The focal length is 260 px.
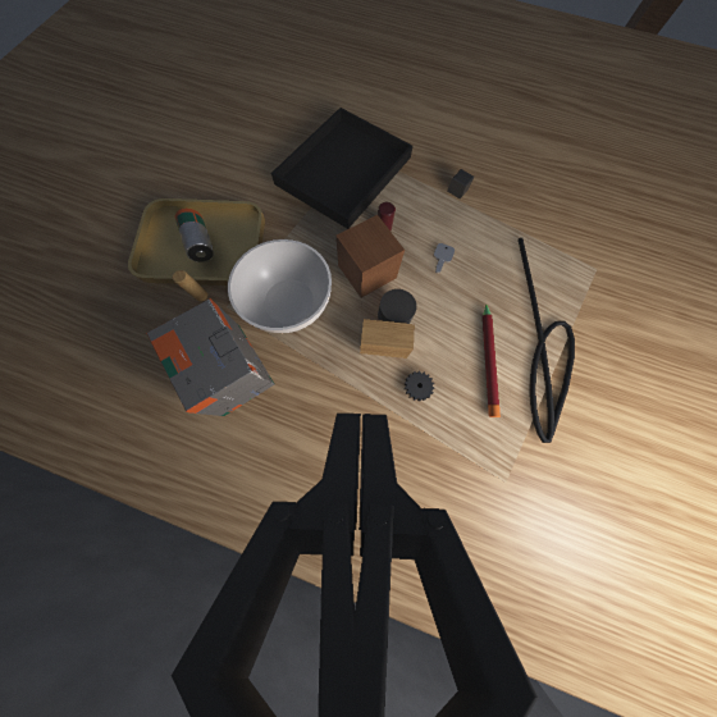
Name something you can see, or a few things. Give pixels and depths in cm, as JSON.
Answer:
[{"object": "block", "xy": [369, 255], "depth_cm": 30.1}, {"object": "box", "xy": [209, 360], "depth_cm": 24.9}, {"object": "gear", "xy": [423, 383], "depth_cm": 31.2}, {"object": "bowl", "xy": [279, 286], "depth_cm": 34.8}, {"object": "marker", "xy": [491, 364], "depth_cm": 31.9}, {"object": "cylinder", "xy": [397, 306], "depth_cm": 31.6}]

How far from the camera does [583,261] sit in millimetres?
377

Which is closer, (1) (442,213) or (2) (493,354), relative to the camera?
(2) (493,354)

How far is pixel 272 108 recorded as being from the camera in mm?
445

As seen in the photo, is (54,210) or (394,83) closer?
(54,210)

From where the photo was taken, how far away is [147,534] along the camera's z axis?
0.48 meters

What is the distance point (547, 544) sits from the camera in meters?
0.28

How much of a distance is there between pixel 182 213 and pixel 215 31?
467mm

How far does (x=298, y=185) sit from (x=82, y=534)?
658 millimetres

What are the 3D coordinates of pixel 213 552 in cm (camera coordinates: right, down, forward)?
(-27.9, 37.2, 49.8)

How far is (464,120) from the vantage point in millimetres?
448

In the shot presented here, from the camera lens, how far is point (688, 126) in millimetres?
458

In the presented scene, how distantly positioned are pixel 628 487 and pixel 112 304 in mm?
671

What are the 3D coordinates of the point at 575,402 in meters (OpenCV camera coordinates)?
(0.269, 0.055, 0.321)

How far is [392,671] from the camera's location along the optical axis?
1.263ft

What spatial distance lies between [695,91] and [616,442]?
701 millimetres

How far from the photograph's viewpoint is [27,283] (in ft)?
1.14

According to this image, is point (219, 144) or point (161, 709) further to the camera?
point (219, 144)
